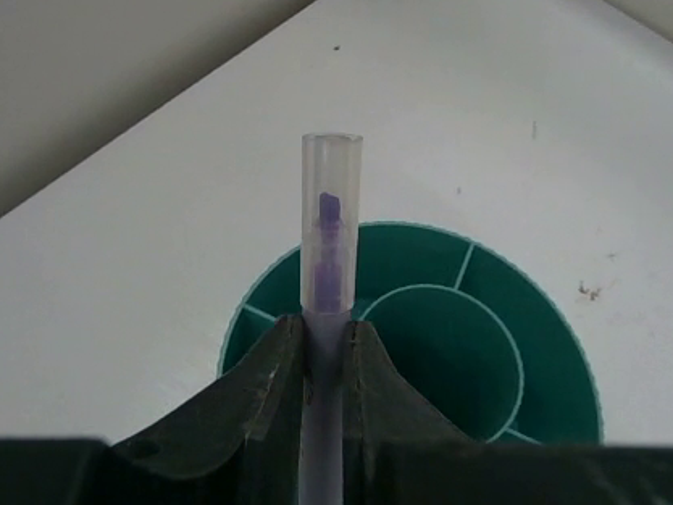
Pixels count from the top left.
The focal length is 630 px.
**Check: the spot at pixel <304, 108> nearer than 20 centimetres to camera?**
No

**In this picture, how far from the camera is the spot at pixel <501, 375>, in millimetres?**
225 millimetres

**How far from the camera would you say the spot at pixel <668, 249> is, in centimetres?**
41.8 centimetres

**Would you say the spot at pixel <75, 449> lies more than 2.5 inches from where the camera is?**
No

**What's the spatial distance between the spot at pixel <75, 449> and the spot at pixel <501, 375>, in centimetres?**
20.7 centimetres

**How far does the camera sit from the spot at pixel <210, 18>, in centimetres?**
42.1 centimetres

